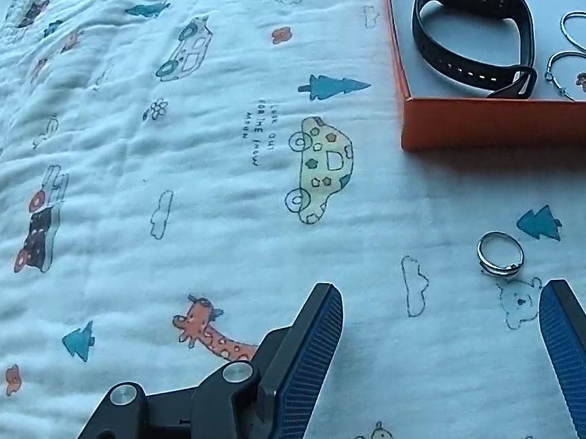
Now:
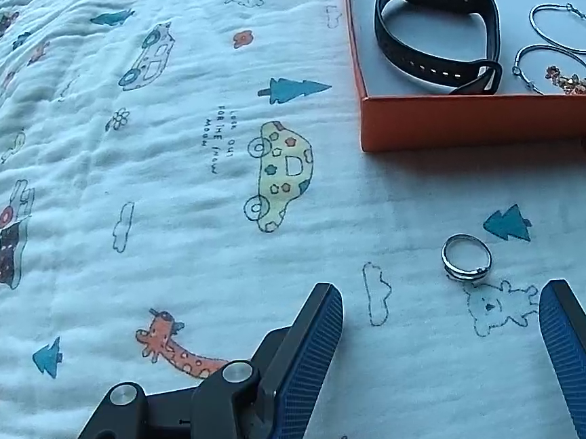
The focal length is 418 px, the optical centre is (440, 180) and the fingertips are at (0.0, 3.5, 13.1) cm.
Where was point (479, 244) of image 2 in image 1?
[513, 241]
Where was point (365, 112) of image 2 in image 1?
[407, 111]
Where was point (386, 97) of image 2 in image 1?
[428, 98]
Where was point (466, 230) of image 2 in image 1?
[500, 227]
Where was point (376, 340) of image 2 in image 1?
[409, 331]
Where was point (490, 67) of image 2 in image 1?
[525, 72]
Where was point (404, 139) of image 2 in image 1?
[442, 139]
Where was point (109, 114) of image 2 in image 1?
[147, 104]
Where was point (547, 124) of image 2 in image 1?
[577, 130]
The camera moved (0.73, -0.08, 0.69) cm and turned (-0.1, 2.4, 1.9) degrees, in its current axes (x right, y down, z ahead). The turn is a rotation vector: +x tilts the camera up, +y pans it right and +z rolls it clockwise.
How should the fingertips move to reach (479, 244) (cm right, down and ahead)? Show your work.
Match in image 1: (513, 241)
Lens distortion: small
Without the rotation = (513, 241) rotated by (0.1, -2.4, -1.9) degrees = (497, 238)
Disparity in x = 497 - 479 = 18 px
Pixels from centre = 497 - 440 = 57 px
Depth = (focal length * move right - pixels from centre * move ahead) / disparity = (418 * 0.73 - 57 * 0.69) / 18 = (305.14 - 39.33) / 18 = 265.81 / 18 = 14.8 cm
Right of the camera = (x - centre x) * depth / focal length = (479 - 440) * 14.8 / 418 = 1.4 cm
Down from the camera = (y - centre y) * depth / focal length = (244 - 180) * 14.8 / 418 = 2.3 cm
From the fingertips = (right, down, depth) - fingertips = (1.4, 2.3, 14.8) - (0.0, 3.5, 13.1) = (1.4, -1.2, 1.7) cm
Between the fingers? no
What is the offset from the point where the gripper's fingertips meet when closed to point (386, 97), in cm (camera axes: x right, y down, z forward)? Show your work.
Match in image 1: (428, 98)
Lens distortion: small
Without the rotation = (428, 98) rotated by (0.1, -2.4, -1.9) degrees = (408, 98)
Disparity in x = 408 - 386 = 22 px
Pixels from centre = 408 - 440 = -32 px
Depth = (focal length * move right - pixels from centre * move ahead) / disparity = (418 * 0.73 - (-32) * 0.69) / 22 = (305.14 - (-22.08)) / 22 = 327.22 / 22 = 14.9 cm
Right of the camera = (x - centre x) * depth / focal length = (386 - 440) * 14.9 / 418 = -1.9 cm
Down from the camera = (y - centre y) * depth / focal length = (97 - 180) * 14.9 / 418 = -3.0 cm
From the fingertips = (right, down, depth) - fingertips = (-1.9, -3.0, 14.9) - (0.0, 3.5, 13.1) = (-1.9, -6.5, 1.8) cm
Between the fingers? no
